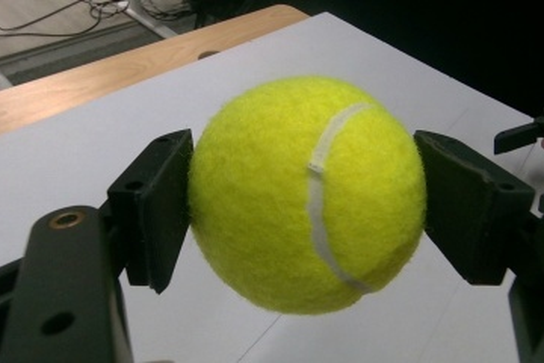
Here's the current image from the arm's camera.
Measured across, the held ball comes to 2.6 inches.
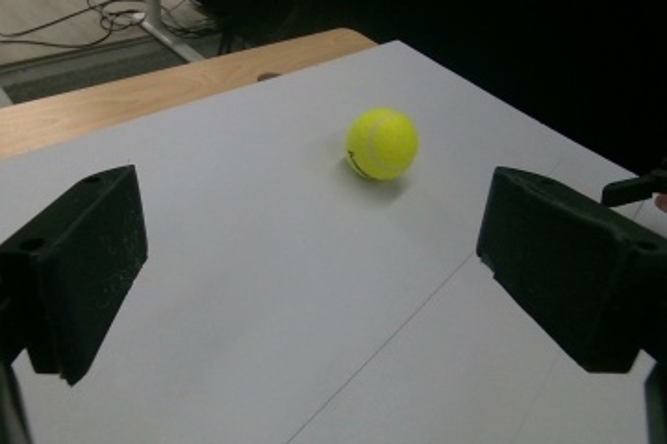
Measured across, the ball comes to 2.5 inches.
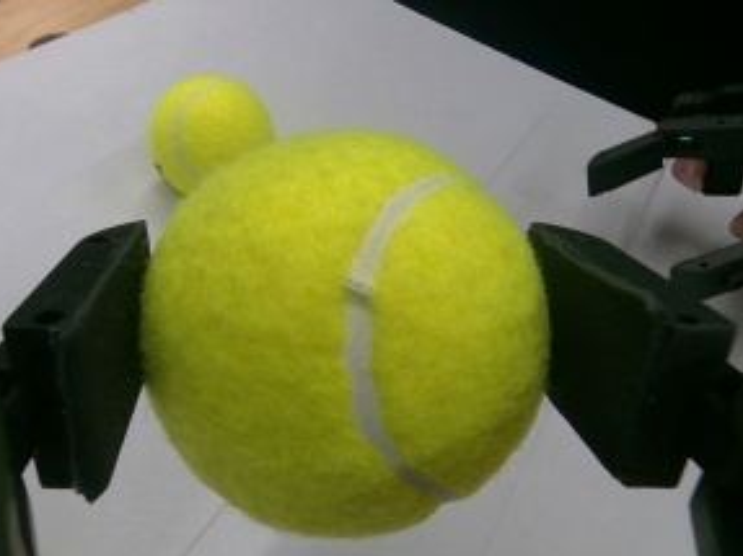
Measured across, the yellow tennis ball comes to 2.6 inches.
